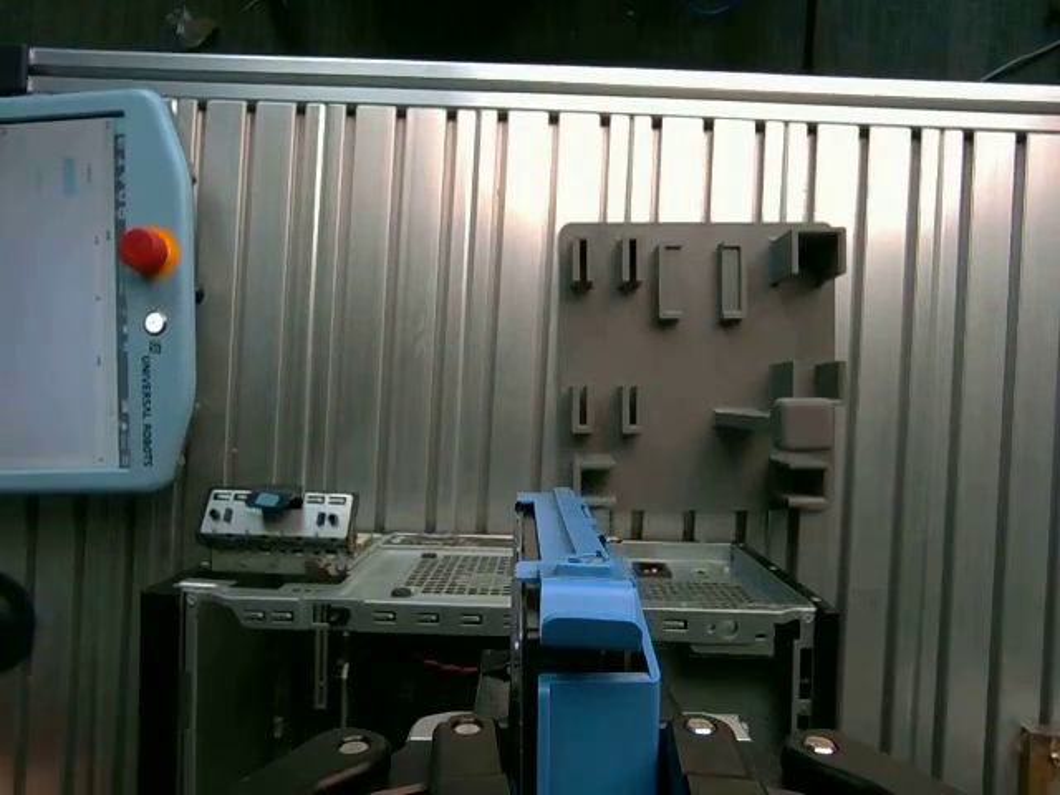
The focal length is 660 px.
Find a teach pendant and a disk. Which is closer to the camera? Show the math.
Teach pendant: at (83, 282), depth: about 47.7 cm
Disk: at (572, 648), depth: about 11.2 cm
Comparison: 11.2 < 47.7
Closer to the camera: disk
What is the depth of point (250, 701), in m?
0.44
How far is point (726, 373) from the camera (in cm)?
49.3
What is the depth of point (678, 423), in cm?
49.4
